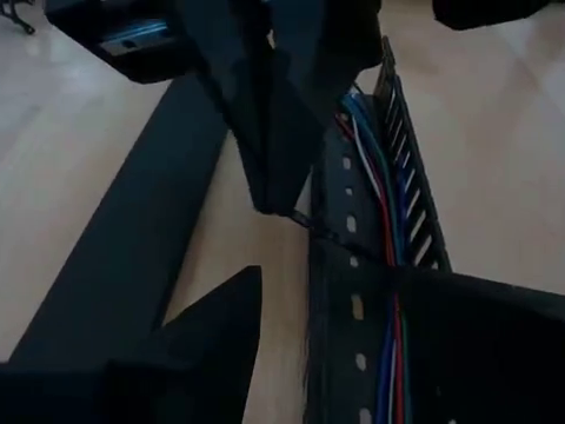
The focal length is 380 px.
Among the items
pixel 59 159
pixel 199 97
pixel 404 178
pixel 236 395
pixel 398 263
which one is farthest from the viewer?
pixel 199 97

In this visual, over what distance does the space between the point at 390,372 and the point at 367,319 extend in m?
0.02

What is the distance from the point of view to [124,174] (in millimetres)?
217

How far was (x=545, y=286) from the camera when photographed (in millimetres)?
184

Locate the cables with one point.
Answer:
[391,238]

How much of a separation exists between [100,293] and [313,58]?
0.430 feet

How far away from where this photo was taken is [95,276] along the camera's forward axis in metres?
0.17

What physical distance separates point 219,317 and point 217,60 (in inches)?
3.86

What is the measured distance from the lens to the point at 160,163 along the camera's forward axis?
22.4 cm

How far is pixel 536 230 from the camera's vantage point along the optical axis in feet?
0.69

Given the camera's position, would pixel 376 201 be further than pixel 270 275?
Yes

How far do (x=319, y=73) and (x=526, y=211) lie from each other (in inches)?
6.69

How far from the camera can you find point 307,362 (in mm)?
155

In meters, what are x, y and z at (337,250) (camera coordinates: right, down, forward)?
(0.027, 0.019, 0.186)

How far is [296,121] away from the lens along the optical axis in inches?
4.86

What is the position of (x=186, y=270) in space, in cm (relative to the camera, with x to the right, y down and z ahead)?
(-4.6, 2.8, 18.5)

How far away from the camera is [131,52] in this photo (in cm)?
17.9

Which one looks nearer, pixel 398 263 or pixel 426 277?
pixel 426 277
